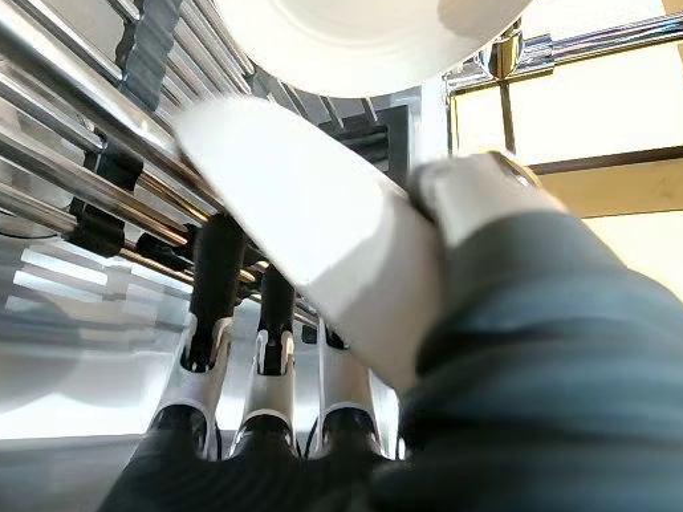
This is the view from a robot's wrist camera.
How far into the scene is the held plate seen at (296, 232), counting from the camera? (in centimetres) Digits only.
9
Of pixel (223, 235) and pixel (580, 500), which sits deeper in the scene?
pixel (223, 235)
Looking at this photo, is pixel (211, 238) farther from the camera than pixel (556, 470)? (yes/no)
yes
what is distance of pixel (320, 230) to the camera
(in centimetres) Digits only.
9
